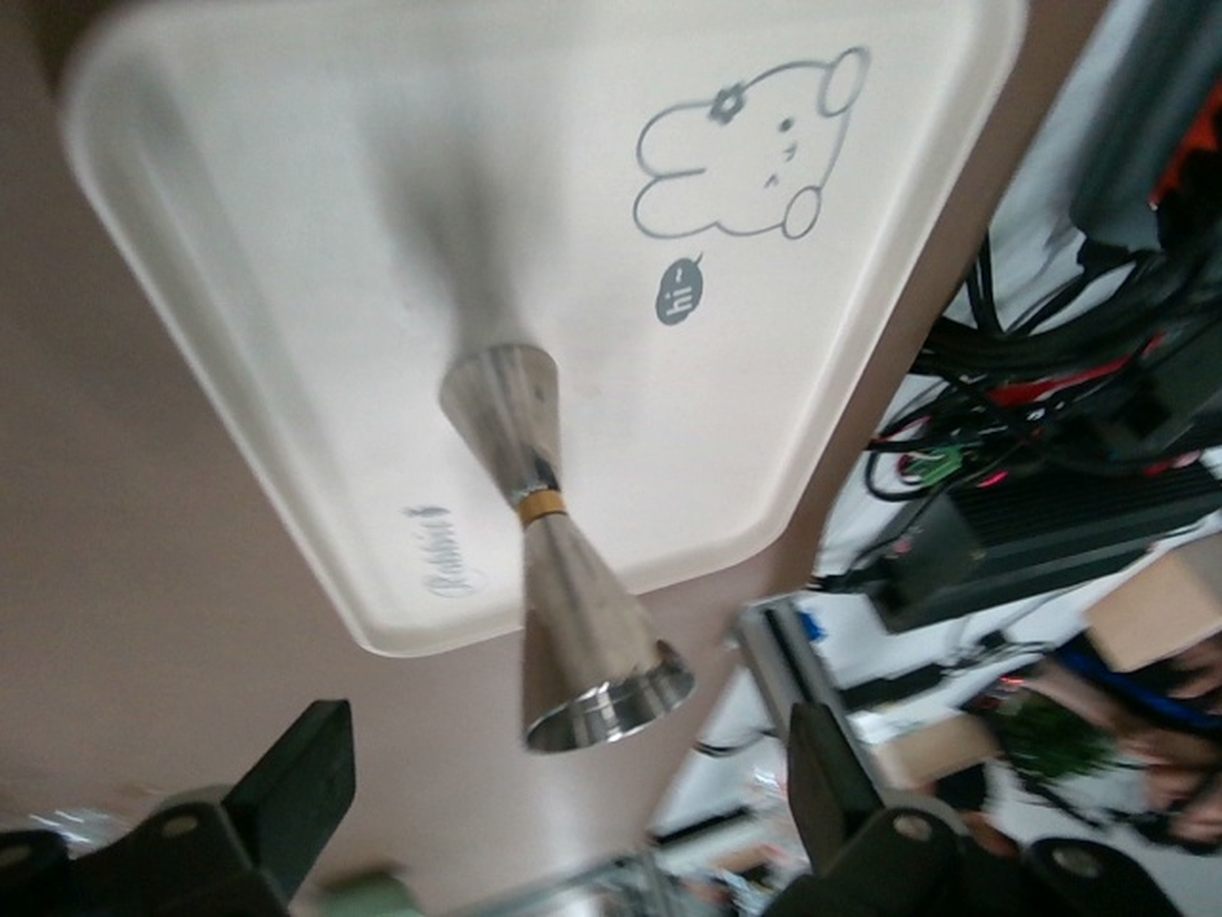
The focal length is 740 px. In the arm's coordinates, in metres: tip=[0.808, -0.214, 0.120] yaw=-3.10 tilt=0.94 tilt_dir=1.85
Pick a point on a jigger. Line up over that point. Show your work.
Jigger: at (554, 574)
Going straight down, the gripper lands at: (551, 682)
Error right in the picture ≈ 0.009 m
Error up in the picture ≈ -0.002 m
Picture right, in the arm's axes = (cos(yaw), sin(yaw)) = (cos(-3.10), sin(-3.10)) = (-0.999, -0.042)
Picture up, in the arm's axes = (-sin(yaw), cos(yaw)) = (0.042, -0.999)
Move = error right × picture right + error up × picture up = 0.009 × (-0.999, -0.042) + (-0.002) × (0.042, -0.999) = (-0.009, 0.002) m
Target = tip + move = (0.808, -0.214) + (-0.009, 0.002) = (0.799, -0.212) m
Length of the move = √((-0.009)² + 0.002²) = 0.009 m
Already lined up (within 0.02 m)? 0.009 < 0.02, so yes
